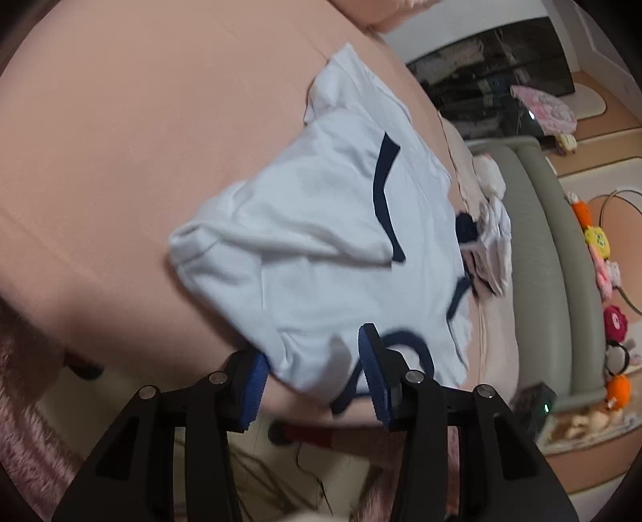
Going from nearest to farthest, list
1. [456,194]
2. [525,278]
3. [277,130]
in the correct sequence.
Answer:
[277,130] < [456,194] < [525,278]

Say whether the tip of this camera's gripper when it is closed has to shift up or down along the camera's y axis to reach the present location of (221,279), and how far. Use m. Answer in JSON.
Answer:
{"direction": "up", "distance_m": 0.030}

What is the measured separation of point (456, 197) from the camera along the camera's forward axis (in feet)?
2.07

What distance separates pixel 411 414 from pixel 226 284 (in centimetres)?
8.1

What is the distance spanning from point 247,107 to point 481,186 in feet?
4.11

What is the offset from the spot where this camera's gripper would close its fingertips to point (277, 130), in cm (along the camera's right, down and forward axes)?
(-2.6, -13.1, 2.4)

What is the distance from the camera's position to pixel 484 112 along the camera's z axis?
150.0 cm

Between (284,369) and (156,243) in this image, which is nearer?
(156,243)

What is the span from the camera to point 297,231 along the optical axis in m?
0.12

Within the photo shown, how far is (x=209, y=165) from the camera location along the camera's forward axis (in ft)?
0.37

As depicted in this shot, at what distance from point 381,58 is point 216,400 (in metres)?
0.82

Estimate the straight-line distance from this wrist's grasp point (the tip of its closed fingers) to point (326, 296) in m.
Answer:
0.02

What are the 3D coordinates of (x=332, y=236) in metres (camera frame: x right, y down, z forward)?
(0.008, -0.016, 0.126)

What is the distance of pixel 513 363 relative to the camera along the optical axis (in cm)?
57.5

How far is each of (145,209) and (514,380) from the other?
94.6 cm

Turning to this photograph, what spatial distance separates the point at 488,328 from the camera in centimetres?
51.0

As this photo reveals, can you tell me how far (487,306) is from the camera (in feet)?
1.76

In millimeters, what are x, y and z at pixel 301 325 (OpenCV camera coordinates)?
(-7, 29, 121)

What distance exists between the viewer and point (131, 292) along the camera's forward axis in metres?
0.08

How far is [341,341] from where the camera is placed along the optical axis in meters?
0.14

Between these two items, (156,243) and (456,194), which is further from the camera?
(456,194)

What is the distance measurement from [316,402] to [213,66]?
23.3 cm

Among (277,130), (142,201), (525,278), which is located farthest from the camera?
(525,278)

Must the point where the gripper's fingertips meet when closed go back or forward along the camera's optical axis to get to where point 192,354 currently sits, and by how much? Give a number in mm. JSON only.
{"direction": "back", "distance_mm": 39}

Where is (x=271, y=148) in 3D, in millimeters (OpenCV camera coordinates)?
(-29, -77, 148)

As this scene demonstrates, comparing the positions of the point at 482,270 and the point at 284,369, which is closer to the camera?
the point at 284,369
